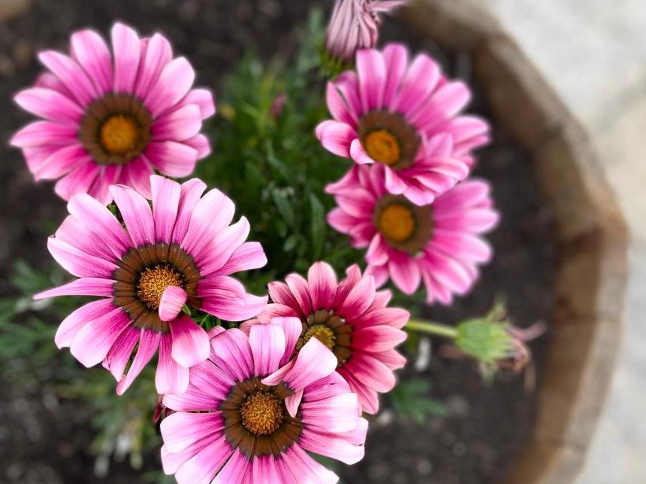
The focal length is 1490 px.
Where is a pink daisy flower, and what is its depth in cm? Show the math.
Location: (152, 278)
Opposite edges: (78, 358), (224, 195)
Span in pixels = sqrt((224 - 78)^2 + (358 - 195)^2) = 219 px
Real span ≈ 7.1 cm
Distance from the camera = focal length * real span / span in pixels = 1490 * 7.1 / 219 = 48.3 cm
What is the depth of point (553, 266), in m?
0.698
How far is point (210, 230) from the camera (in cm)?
48.2
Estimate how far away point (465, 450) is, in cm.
68.9
